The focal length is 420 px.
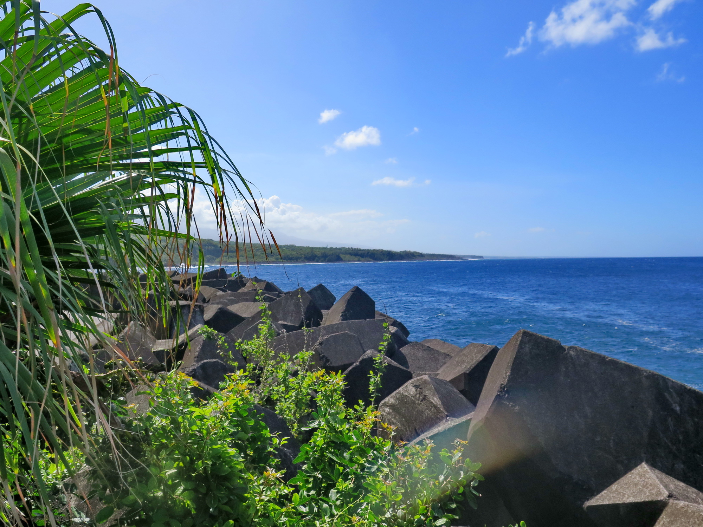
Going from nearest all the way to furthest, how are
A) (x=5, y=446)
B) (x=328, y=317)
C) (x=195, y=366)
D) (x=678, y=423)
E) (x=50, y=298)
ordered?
1. (x=50, y=298)
2. (x=5, y=446)
3. (x=678, y=423)
4. (x=195, y=366)
5. (x=328, y=317)

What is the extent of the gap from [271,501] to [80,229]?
1.62 meters

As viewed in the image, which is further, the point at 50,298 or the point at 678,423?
the point at 678,423

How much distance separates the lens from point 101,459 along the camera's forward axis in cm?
160

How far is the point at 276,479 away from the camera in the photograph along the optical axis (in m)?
2.19

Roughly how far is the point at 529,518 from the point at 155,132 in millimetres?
3394

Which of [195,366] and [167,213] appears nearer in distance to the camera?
[167,213]

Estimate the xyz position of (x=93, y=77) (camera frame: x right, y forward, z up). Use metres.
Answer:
(-1.09, 1.79, 0.79)

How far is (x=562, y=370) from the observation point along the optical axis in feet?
10.0

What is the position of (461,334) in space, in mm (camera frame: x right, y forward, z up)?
(5415, 20797, -3480)

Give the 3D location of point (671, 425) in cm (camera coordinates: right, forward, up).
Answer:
(216, 285, -109)

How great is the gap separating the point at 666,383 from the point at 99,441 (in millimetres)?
3386

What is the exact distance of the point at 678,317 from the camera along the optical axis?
28453 mm

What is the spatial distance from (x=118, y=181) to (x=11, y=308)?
0.77 meters

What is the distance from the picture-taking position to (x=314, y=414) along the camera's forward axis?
262 cm

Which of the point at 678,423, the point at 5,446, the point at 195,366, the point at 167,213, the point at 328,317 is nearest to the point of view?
the point at 5,446

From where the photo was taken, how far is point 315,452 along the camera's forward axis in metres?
2.22

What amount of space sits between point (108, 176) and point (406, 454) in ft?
6.36

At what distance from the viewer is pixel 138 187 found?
1.69 m

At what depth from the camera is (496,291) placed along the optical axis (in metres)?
48.8

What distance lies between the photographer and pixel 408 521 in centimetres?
169

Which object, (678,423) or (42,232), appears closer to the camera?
(42,232)

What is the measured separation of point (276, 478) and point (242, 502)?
0.49 metres
